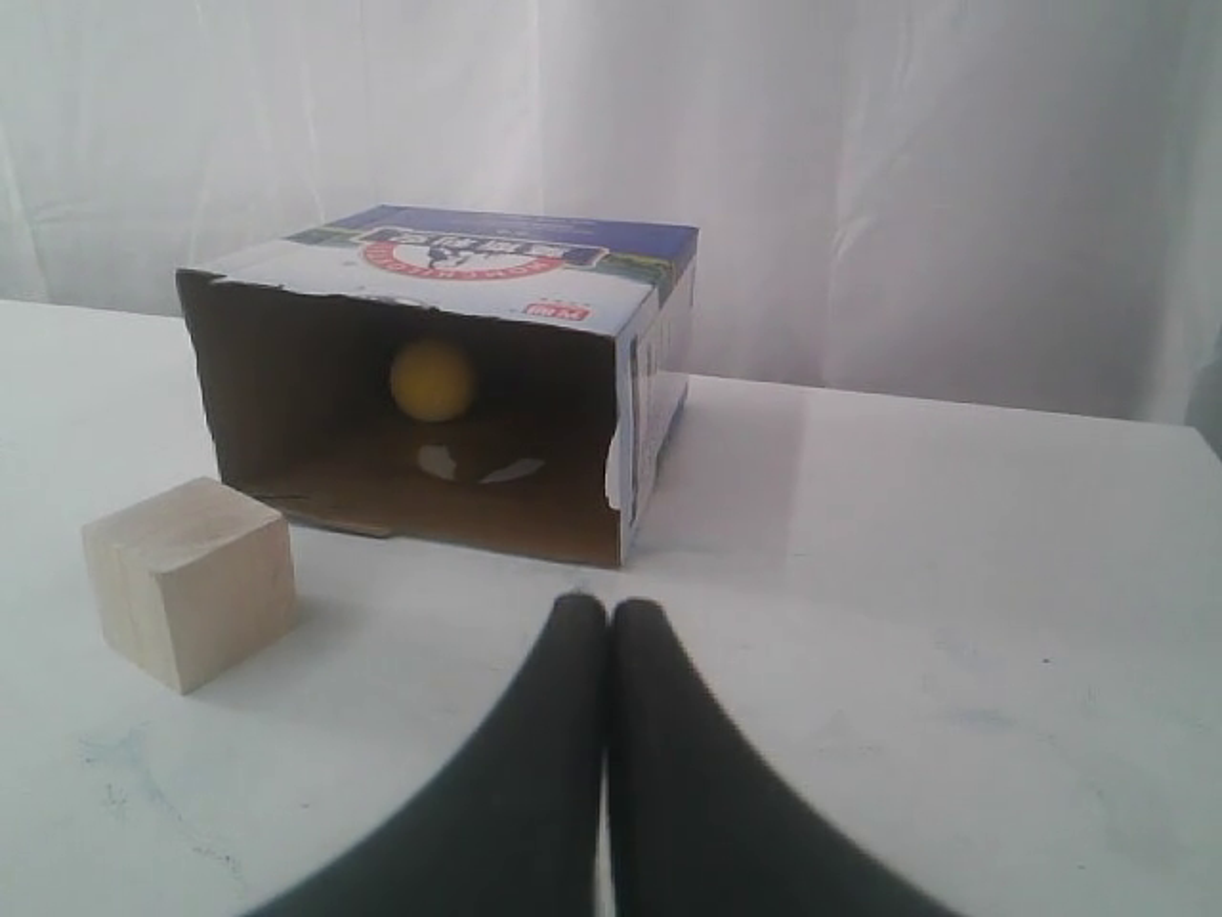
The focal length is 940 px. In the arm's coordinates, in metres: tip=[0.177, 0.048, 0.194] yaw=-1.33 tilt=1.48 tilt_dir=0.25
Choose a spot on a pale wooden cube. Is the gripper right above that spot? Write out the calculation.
Pale wooden cube: pixel (193, 579)
Where the gripper would land: below the image
Error right in the image ≈ -0.174 m
Error up in the image ≈ 0.235 m
Image right, in the arm's axes = (cos(yaw), sin(yaw)) = (cos(-1.33), sin(-1.33)) = (0.238, -0.971)
Image up, in the arm's axes = (-sin(yaw), cos(yaw)) = (0.971, 0.238)
Move = error right * image right + error up * image up = -0.174 * (0.238, -0.971) + 0.235 * (0.971, 0.238) = (0.187, 0.225) m
Goal = tip + move = (0.177, 0.048) + (0.187, 0.225) = (0.364, 0.273) m
Length of the move = sqrt(0.187^2 + 0.225^2) = 0.293 m
Lined up (within 0.02 m)? 0.293 >= 0.02, so no
